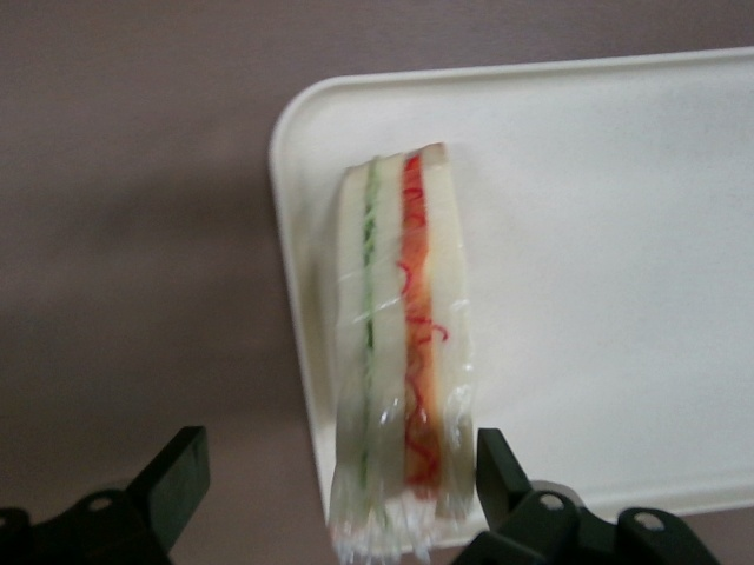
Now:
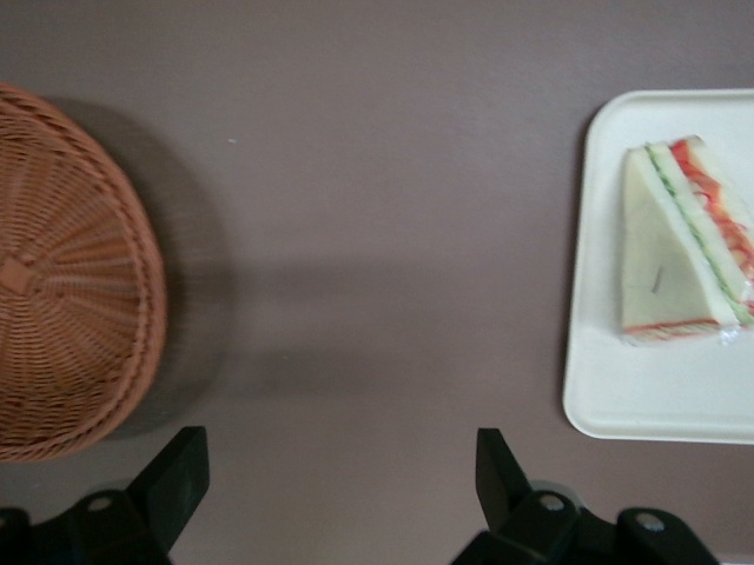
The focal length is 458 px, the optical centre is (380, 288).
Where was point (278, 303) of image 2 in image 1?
out of view
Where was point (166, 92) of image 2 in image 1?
out of view
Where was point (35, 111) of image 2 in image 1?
out of view
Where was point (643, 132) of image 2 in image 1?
[367, 137]
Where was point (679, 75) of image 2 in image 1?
[404, 43]
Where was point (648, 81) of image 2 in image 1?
[358, 55]
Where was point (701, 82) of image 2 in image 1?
[441, 53]
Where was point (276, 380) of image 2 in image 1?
out of view
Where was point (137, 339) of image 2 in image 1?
out of view
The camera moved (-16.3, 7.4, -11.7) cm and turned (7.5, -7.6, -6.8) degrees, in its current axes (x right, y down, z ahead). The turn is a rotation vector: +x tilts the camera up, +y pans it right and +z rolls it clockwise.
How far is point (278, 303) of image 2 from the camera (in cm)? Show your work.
Match in image 1: out of view, so can't triangulate
Depth ≈ 37.8 cm
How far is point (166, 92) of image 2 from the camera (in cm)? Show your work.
Match in image 1: out of view, so can't triangulate
Depth ≈ 35.1 cm
